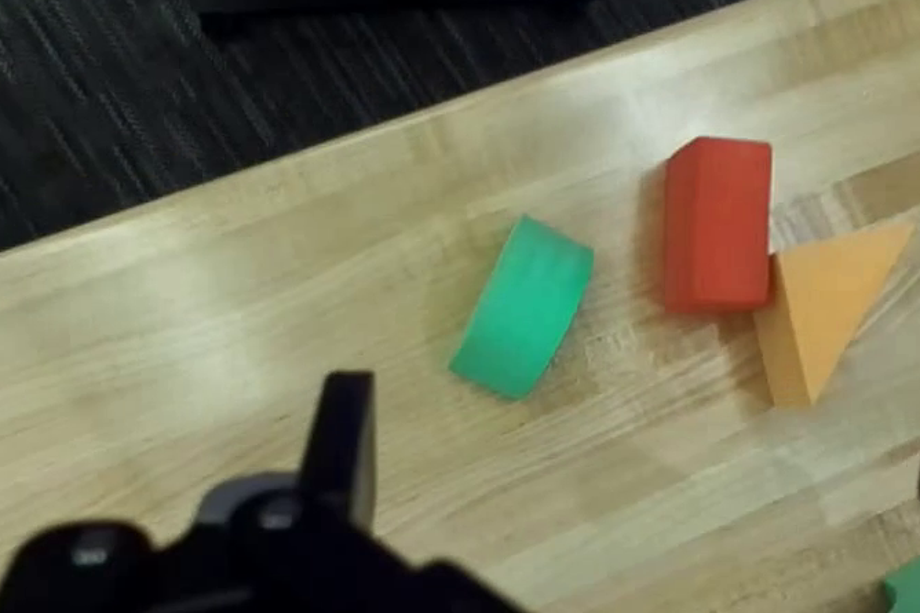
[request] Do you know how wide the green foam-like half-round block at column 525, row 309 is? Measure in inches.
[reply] 1.6 inches
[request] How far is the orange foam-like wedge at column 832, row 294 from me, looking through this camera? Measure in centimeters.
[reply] 46.2 centimeters
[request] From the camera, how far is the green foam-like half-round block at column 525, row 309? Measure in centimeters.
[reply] 43.6 centimeters
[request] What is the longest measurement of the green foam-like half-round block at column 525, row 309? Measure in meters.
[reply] 0.078 meters
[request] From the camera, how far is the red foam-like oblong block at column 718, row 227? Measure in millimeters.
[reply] 454 millimeters
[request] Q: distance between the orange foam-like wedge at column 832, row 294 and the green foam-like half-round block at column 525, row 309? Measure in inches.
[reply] 5.7 inches
